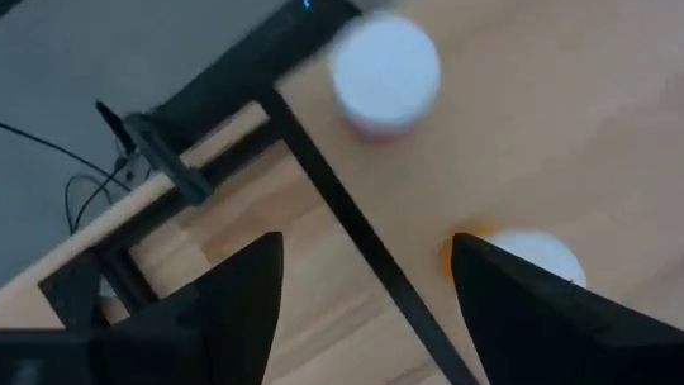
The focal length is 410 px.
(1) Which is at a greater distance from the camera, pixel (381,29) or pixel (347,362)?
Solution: pixel (347,362)
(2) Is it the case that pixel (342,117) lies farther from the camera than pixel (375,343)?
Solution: nope
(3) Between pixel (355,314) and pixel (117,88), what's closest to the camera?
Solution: pixel (355,314)
